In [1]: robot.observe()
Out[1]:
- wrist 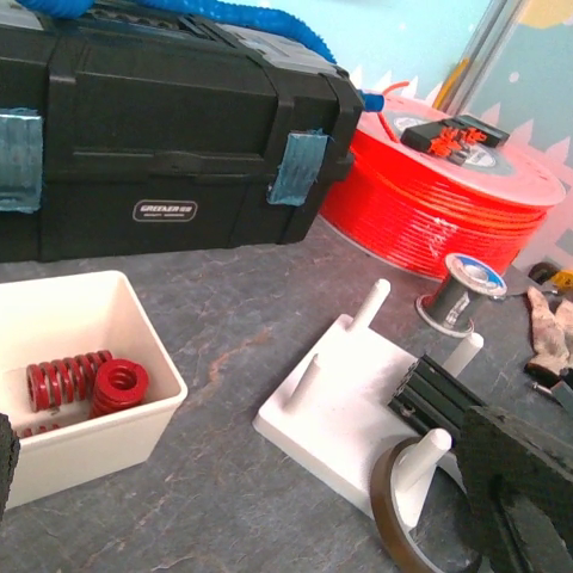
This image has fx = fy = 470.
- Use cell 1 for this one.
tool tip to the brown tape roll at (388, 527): 23.1 centimeters
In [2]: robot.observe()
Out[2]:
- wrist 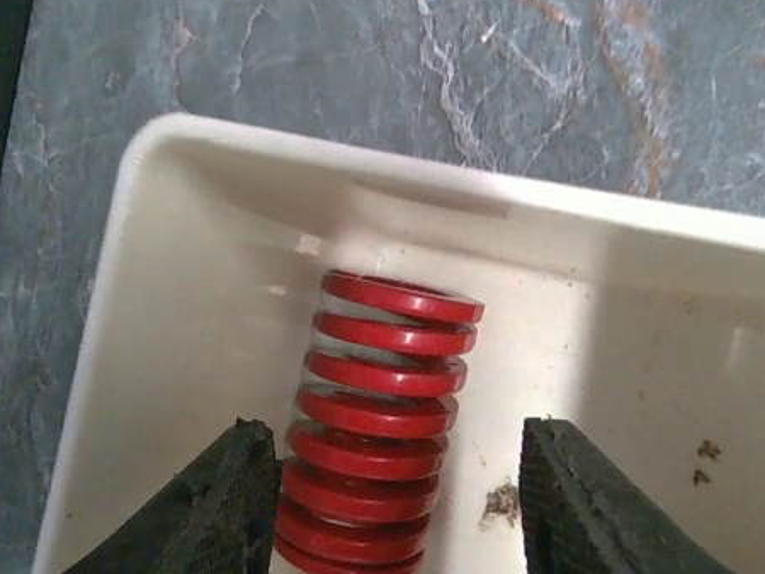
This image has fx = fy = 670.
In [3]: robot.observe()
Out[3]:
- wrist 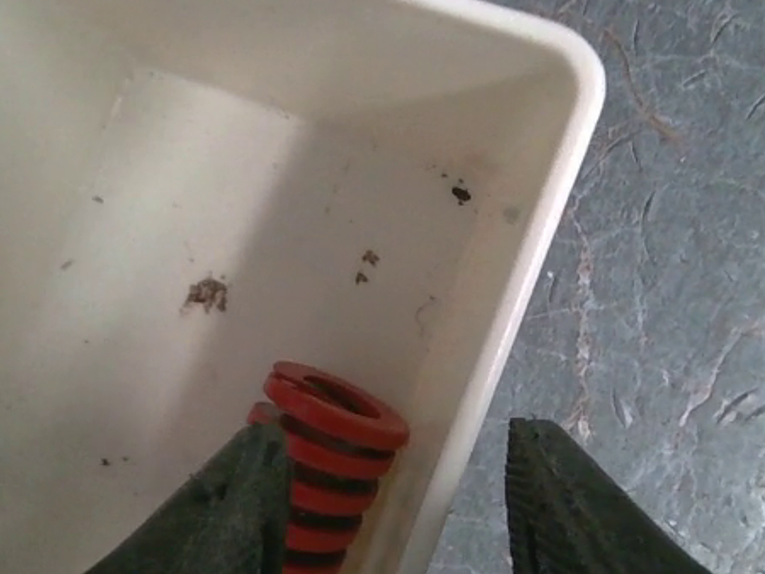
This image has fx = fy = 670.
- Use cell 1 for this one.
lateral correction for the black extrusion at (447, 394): right
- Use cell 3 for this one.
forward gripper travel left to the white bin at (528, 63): 1.9 centimeters
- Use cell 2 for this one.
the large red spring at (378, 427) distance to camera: 11.0 centimeters
